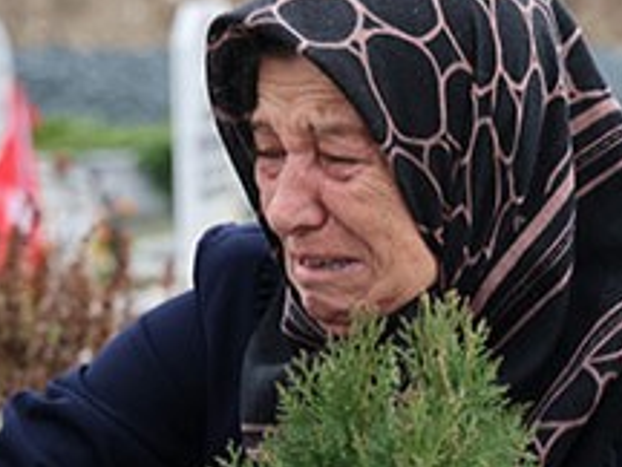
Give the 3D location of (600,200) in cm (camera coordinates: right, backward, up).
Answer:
(26, -224, 3)

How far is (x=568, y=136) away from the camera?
2225 mm

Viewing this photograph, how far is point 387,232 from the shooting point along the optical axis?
6.96ft

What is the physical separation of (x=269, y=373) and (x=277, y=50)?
0.28 meters

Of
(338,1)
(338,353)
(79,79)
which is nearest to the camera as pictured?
(338,353)

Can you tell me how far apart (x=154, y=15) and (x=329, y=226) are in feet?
112

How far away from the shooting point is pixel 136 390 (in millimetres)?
2390

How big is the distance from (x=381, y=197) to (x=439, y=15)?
160mm

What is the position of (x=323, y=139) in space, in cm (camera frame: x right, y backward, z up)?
(1, -212, 8)

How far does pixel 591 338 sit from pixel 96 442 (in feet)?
1.62

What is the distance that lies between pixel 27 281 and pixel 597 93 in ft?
8.06

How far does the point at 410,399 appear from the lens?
1.63m

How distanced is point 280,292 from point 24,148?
21.0ft

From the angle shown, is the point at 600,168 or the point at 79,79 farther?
the point at 79,79

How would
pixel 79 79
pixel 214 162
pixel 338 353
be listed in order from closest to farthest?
pixel 338 353 → pixel 214 162 → pixel 79 79

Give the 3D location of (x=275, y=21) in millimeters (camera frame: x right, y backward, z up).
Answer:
(-30, -2090, 175)

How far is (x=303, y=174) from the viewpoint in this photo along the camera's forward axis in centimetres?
212

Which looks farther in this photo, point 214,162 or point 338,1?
point 214,162

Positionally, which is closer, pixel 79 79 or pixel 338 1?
pixel 338 1

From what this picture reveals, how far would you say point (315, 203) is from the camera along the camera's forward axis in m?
2.12

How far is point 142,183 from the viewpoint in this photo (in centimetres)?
1880

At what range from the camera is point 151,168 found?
18742 mm

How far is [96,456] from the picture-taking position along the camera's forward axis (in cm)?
236
